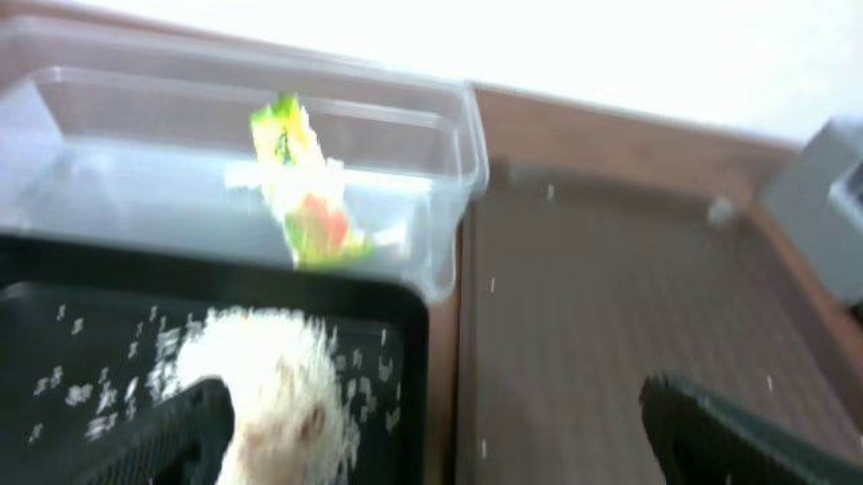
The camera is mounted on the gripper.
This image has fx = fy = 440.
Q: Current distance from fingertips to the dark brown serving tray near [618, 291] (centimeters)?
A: 29.3
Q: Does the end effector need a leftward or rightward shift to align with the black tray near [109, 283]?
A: left
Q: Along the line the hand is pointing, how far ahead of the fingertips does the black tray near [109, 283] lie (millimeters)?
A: 161
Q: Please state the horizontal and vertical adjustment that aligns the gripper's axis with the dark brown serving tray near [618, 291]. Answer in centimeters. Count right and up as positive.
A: [14.6, -11.6]
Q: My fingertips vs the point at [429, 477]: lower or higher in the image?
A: higher
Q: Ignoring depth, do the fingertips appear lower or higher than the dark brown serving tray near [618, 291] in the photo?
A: lower
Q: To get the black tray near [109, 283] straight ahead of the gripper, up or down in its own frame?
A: down
